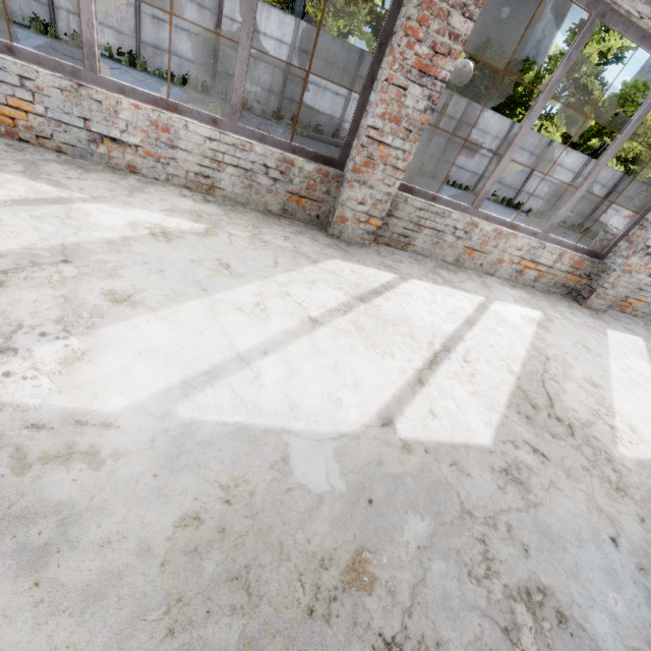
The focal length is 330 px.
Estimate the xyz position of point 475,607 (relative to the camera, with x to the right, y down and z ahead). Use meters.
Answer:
(0.68, 1.28, 1.48)

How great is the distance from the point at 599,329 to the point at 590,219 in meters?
22.4

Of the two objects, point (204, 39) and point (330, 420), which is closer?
point (330, 420)

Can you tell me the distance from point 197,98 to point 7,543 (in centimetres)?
1623

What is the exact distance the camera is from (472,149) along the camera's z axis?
17.8 metres

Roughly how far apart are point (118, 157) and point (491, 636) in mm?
4723

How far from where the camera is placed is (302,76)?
1490 cm

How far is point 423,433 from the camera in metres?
2.15

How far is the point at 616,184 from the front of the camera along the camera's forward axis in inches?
788

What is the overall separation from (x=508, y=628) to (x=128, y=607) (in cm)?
158

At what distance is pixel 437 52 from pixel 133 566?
4.23 meters

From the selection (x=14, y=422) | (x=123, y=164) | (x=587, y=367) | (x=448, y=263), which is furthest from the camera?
(x=448, y=263)

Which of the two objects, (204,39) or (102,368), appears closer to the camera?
(102,368)

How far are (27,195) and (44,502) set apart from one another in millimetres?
2604

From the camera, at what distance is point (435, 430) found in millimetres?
2211

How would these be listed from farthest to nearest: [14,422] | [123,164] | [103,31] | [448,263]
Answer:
[103,31] > [448,263] > [123,164] > [14,422]

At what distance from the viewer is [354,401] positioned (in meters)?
2.16

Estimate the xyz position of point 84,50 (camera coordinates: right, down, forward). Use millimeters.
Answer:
(-2184, -2498, 2955)

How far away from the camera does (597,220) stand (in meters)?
21.5

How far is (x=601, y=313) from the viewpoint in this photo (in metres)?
5.48

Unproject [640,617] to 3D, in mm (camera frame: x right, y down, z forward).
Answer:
(1645, 1528, 1701)

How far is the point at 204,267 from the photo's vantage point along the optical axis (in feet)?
8.95

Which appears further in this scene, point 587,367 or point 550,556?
point 587,367
